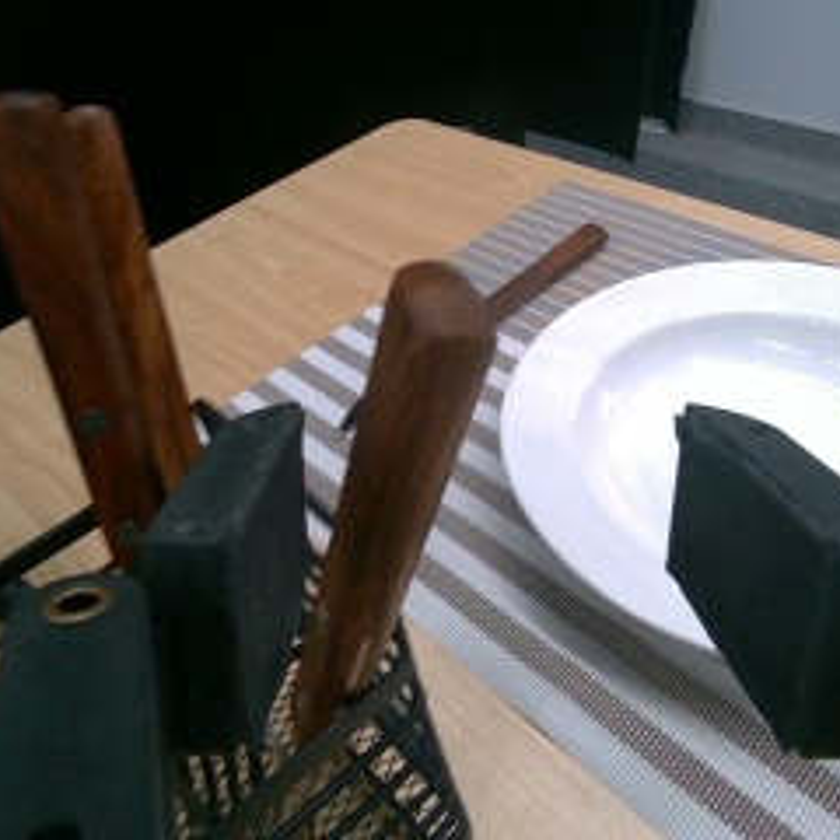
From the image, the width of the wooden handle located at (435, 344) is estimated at 13mm.
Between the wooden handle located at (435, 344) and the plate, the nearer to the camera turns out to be the wooden handle.
